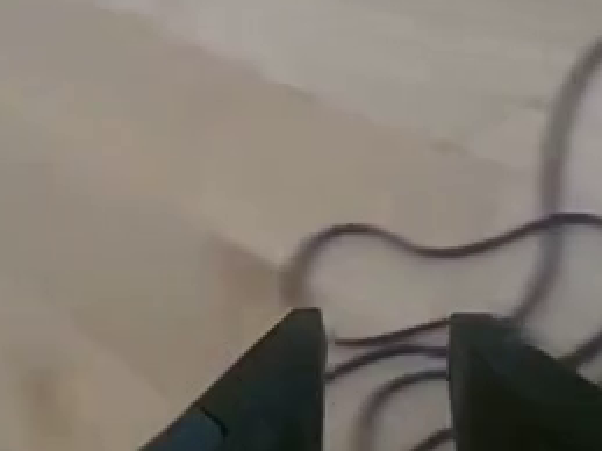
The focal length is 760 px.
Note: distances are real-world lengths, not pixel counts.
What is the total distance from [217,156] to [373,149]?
5.1 centimetres

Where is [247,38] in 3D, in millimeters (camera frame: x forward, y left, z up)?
(230, 16, 57)

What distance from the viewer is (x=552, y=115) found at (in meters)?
0.179

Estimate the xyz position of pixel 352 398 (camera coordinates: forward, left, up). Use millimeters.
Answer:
(190, -13, -43)

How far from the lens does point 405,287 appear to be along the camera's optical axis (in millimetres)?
189

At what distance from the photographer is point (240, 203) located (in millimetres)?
219

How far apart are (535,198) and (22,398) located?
17.2 cm

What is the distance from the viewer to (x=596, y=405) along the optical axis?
0.247ft

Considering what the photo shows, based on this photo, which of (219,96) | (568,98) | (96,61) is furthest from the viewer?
(96,61)

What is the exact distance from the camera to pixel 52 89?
0.881 feet

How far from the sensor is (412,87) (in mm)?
199

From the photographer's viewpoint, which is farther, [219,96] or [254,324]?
[219,96]

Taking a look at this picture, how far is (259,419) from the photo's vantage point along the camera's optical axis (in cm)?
7.1

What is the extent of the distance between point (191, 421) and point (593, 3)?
15.4 cm

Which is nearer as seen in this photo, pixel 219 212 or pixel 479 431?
pixel 479 431

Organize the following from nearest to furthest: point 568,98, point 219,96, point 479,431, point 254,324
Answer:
point 479,431
point 568,98
point 254,324
point 219,96

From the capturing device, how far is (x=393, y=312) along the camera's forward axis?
18.9 cm

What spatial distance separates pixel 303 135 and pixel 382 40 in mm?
34

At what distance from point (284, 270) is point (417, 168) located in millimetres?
46

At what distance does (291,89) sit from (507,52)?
0.063m

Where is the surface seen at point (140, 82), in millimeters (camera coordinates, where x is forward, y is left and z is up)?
(248, 53, 47)

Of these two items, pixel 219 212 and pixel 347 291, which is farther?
pixel 219 212

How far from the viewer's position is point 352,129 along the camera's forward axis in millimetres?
206
